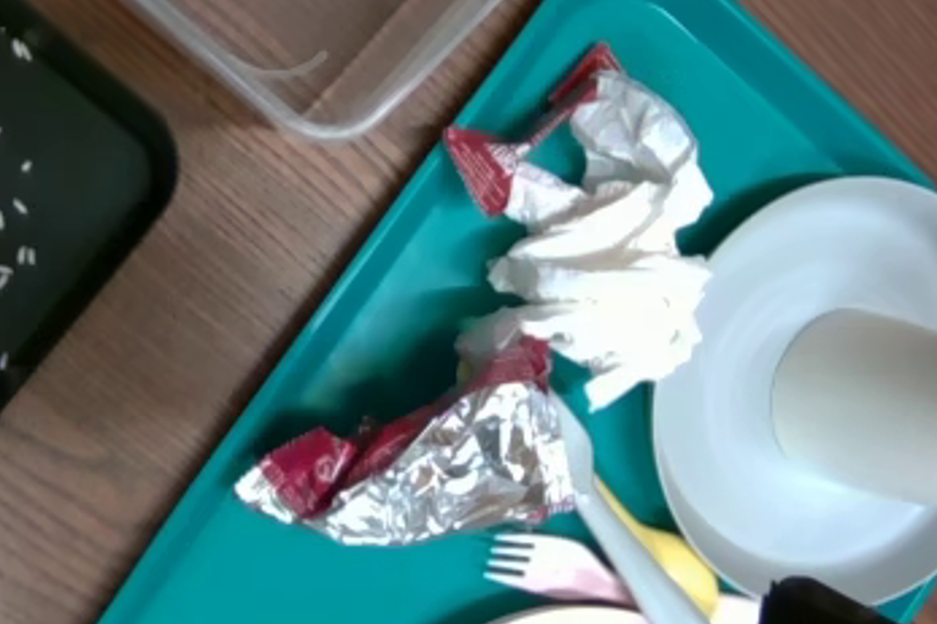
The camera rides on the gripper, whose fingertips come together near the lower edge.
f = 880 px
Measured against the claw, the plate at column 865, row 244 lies right.
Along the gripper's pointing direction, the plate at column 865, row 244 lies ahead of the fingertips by 11 inches.
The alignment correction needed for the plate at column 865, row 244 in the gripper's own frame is 9 inches to the right and 3 inches down.
